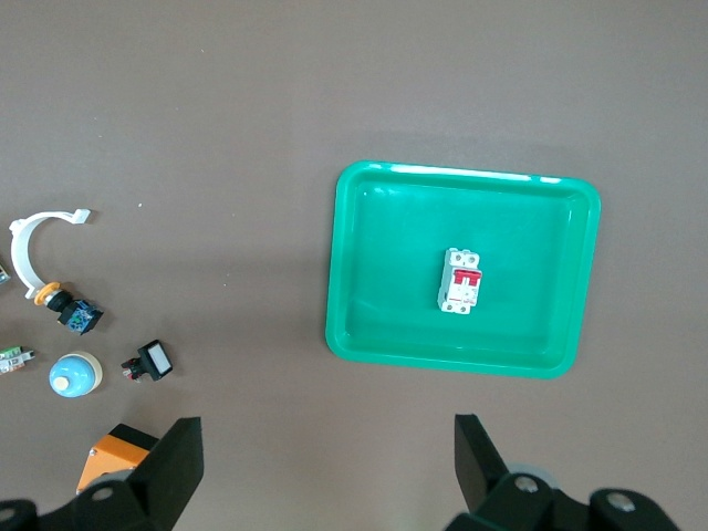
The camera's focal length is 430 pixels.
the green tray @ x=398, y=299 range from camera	58.8 centimeters
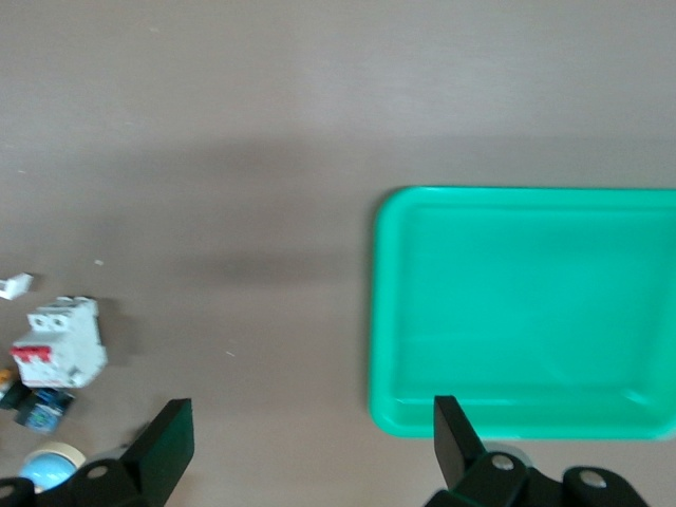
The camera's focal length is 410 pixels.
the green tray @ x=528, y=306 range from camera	41.3 centimeters
